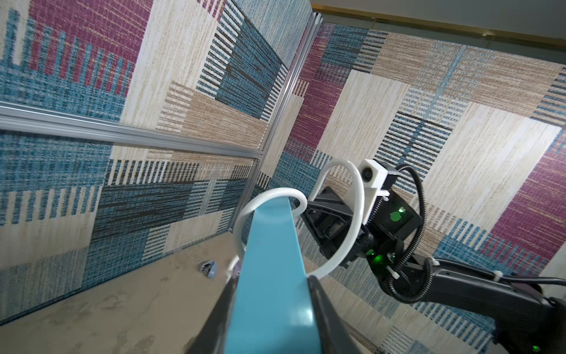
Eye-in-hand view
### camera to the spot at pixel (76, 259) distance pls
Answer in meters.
0.429 meters

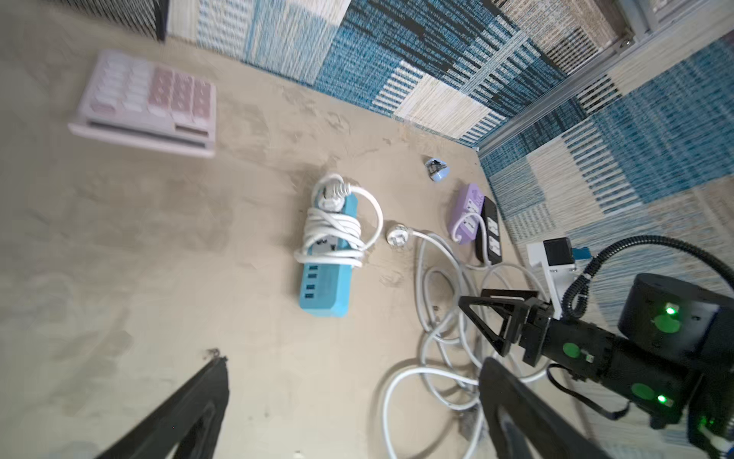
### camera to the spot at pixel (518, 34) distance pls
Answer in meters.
0.486 meters

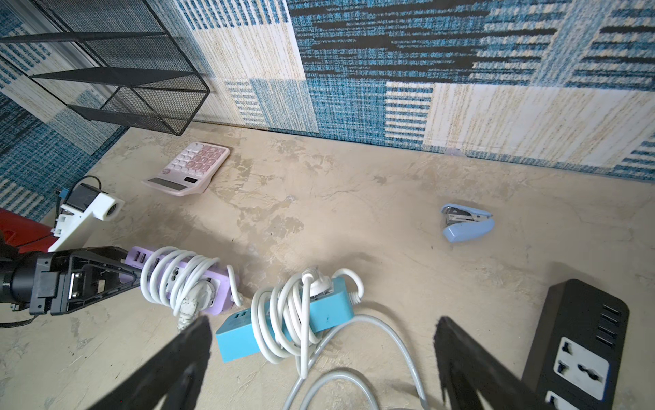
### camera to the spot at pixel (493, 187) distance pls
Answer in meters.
0.347 meters

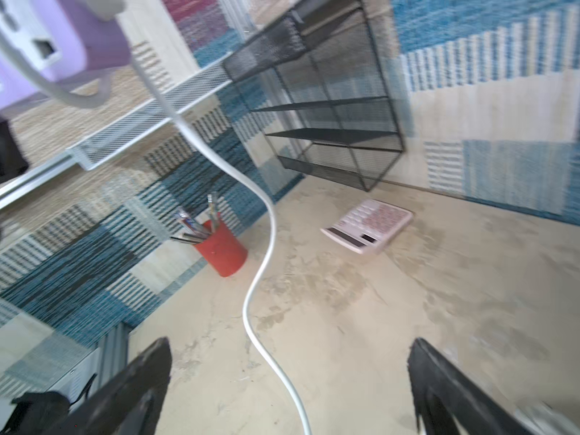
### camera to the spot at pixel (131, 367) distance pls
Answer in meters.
0.077 meters

